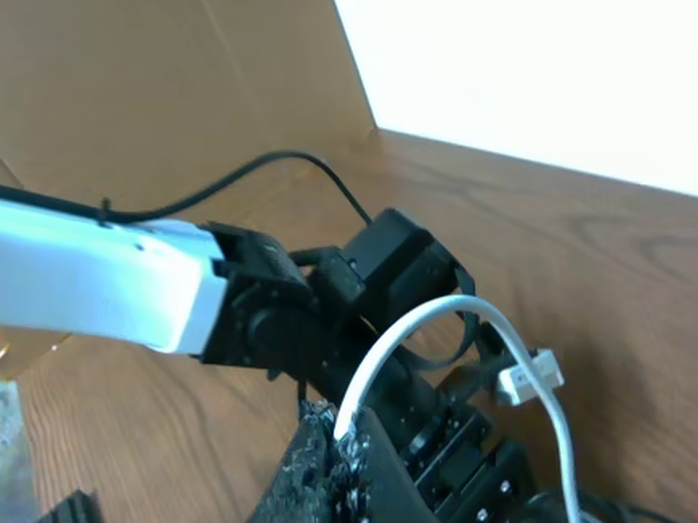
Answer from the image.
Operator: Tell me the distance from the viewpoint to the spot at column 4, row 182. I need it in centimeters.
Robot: 74.0cm
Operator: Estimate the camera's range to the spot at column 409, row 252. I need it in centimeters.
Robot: 31.4cm
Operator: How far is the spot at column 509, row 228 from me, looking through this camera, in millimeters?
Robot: 686mm
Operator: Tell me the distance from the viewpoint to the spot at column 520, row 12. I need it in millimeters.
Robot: 650mm
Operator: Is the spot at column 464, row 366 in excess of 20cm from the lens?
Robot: yep
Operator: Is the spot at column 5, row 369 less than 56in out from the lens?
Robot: yep
